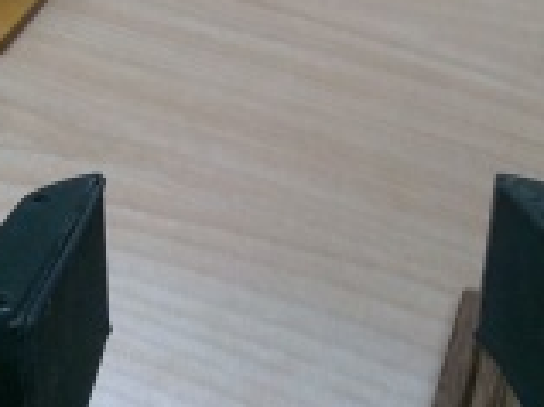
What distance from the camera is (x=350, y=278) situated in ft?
0.689

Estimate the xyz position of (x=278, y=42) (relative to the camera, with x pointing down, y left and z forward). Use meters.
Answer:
(-0.058, -0.002, 0.266)

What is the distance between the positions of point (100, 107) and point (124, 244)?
5.7 cm

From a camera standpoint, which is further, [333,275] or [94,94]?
[94,94]

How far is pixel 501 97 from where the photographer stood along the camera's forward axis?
9.64 inches

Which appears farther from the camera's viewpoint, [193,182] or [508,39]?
[508,39]

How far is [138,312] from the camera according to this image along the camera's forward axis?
0.680 feet

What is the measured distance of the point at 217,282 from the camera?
0.693 feet

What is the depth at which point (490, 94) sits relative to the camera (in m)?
0.246

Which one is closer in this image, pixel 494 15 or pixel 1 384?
pixel 1 384

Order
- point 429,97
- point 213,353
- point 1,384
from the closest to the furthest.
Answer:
point 1,384
point 213,353
point 429,97

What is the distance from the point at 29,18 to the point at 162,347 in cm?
15.1

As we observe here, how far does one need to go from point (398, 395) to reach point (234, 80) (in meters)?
0.121

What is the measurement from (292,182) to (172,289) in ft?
0.164

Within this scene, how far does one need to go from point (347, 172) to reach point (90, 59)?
106mm

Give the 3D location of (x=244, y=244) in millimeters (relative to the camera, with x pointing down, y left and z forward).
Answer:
(12, 8, 218)

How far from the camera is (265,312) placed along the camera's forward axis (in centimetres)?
20.5

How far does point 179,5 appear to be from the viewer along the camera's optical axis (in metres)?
0.282

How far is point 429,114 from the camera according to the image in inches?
9.56

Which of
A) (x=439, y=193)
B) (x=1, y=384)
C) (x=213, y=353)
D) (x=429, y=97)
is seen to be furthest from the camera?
(x=429, y=97)

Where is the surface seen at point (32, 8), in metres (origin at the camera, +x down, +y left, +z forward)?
(-0.076, 0.093, 0.281)

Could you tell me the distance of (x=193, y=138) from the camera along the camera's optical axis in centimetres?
24.3
